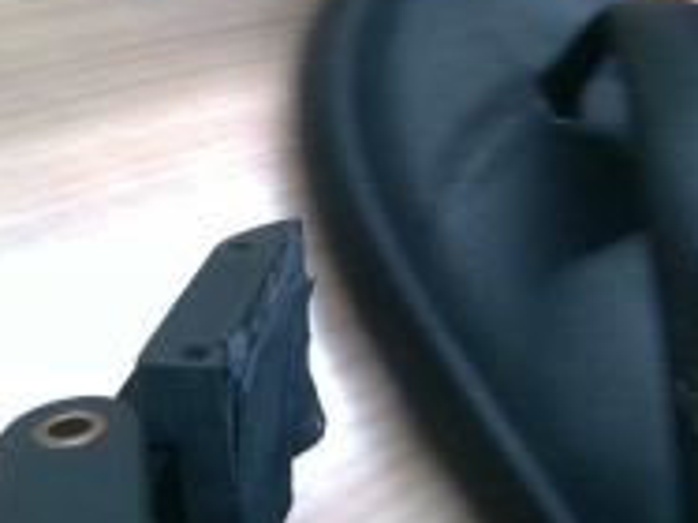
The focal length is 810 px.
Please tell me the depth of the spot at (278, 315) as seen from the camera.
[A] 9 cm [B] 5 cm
[A] 9 cm
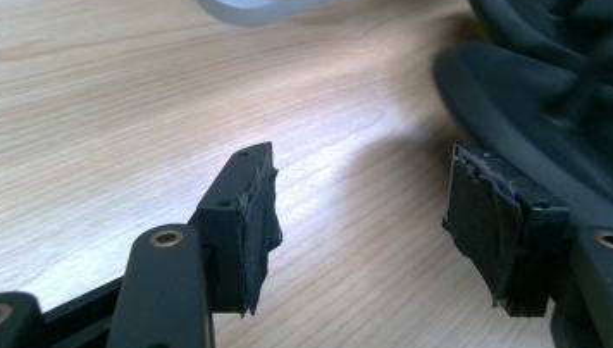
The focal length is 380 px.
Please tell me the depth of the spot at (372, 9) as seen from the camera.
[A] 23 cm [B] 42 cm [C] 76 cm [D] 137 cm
[A] 23 cm
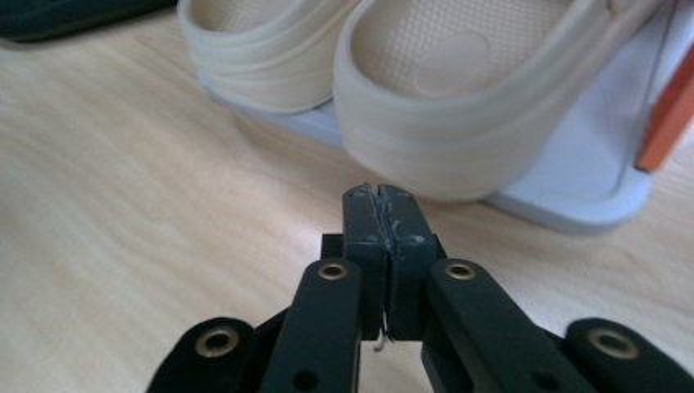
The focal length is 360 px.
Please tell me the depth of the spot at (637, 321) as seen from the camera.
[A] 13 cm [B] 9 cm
[A] 13 cm
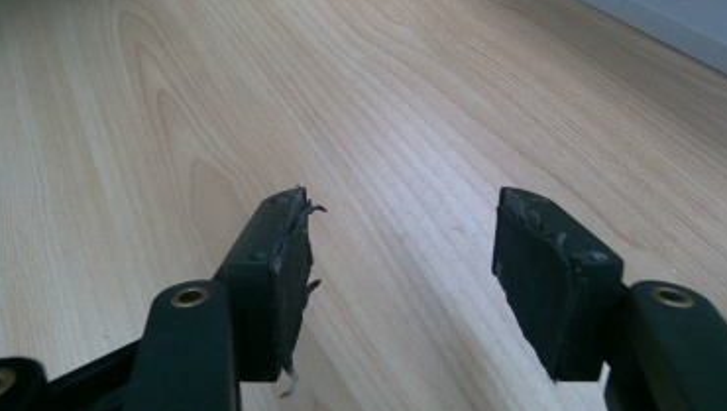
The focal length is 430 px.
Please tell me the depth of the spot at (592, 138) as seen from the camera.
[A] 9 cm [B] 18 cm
[B] 18 cm
